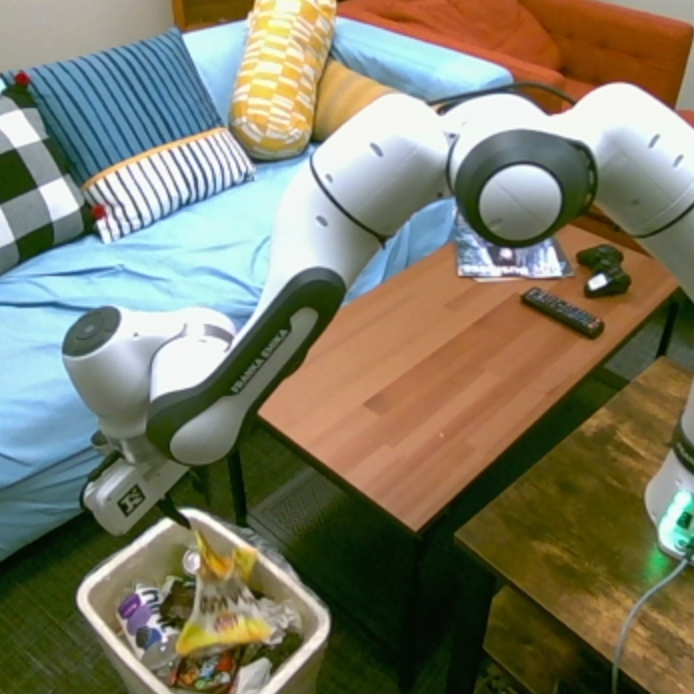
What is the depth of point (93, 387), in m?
0.812
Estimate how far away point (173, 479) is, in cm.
95.7
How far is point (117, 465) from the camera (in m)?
0.898
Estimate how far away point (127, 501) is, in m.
0.908
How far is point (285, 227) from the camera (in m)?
0.748
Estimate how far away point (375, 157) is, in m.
0.711
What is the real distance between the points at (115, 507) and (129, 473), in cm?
4.1
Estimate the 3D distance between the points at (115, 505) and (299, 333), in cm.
33.3
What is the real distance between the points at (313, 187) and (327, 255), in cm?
6.4
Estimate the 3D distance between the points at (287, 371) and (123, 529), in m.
0.322
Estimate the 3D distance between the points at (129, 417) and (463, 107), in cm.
47.4
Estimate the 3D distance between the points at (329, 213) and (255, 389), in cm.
18.4
